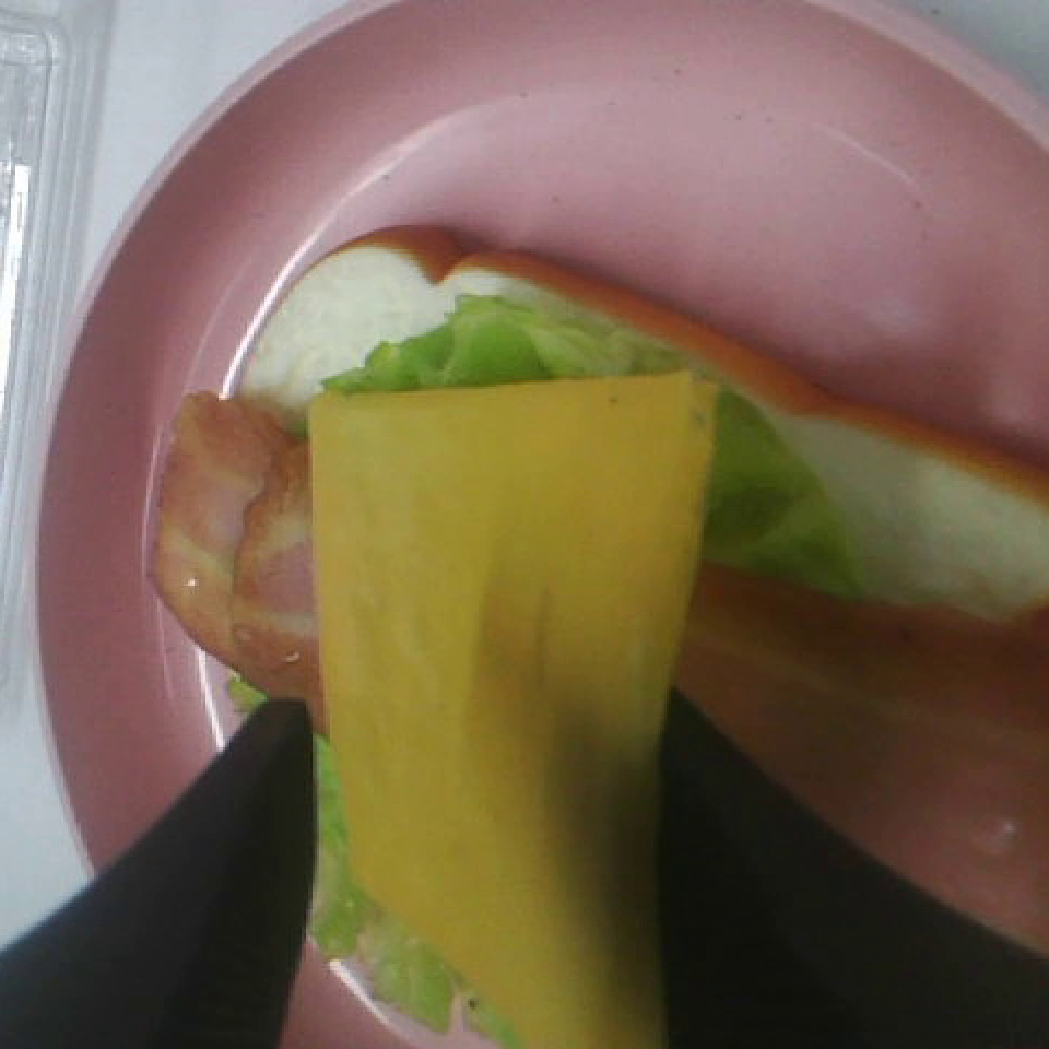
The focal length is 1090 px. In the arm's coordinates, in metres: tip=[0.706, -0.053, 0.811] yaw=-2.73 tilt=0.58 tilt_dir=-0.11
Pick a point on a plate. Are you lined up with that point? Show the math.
Plate: at (816, 175)
Where the gripper would land: (633, 647)
Gap right in the image ~ 0.027 m
Gap up in the image ~ 0.071 m
Image right, in the arm's axes = (cos(yaw), sin(yaw)) = (cos(-2.73), sin(-2.73)) = (-0.916, -0.400)
Image up, in the arm's axes = (-sin(yaw), cos(yaw)) = (0.400, -0.916)
Move = gap right * image right + gap up * image up = 0.027 * (-0.916, -0.400) + 0.071 * (0.400, -0.916) = (0.004, -0.076) m
New position = tip + move = (0.706, -0.053) + (0.004, -0.076) = (0.710, -0.129) m
Distance to move = sqrt(0.004**2 + (-0.076)**2) = 0.076 m
Lined up (within 0.02 m)? 0.076 >= 0.02, so no
